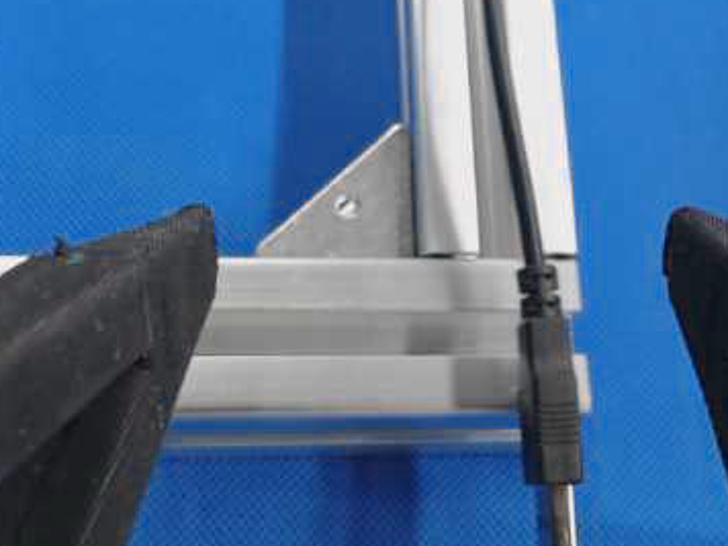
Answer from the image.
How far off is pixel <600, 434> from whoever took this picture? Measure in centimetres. ~26.1 centimetres.
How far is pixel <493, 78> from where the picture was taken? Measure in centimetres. ~25.4 centimetres.
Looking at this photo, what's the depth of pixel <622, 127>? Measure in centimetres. ~28.8 centimetres.
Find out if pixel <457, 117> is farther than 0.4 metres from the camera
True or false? False.
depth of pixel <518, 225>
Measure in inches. ~9.7 inches.
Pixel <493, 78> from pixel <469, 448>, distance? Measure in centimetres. ~7.2 centimetres.
